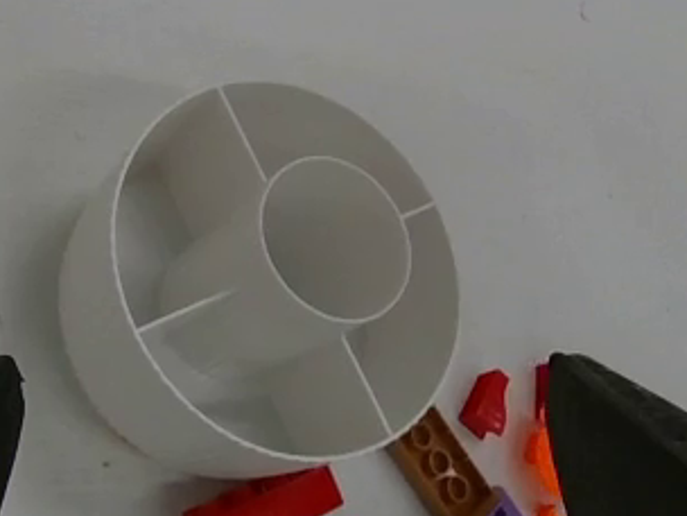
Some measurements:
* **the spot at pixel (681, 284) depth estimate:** 60.9 cm.
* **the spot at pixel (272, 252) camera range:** 35.8 cm.
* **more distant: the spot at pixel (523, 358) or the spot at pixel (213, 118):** The spot at pixel (523, 358).
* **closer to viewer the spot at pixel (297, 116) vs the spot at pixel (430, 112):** The spot at pixel (297, 116).
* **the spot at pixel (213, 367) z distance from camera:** 35.4 cm.
